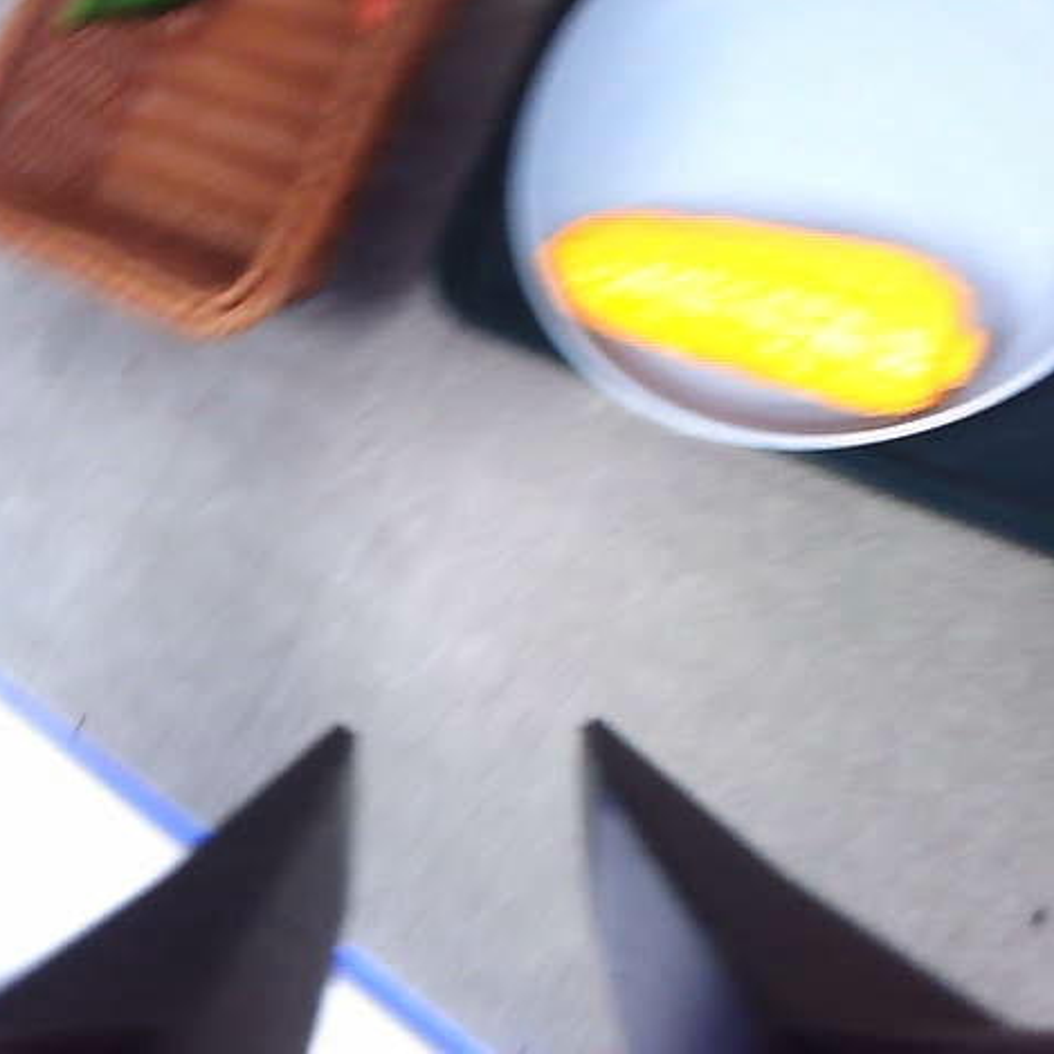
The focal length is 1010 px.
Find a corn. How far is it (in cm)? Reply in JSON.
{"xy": [760, 315], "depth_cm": 30.1}
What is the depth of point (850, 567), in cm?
31.5
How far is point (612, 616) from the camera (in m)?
0.342
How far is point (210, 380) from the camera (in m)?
0.432
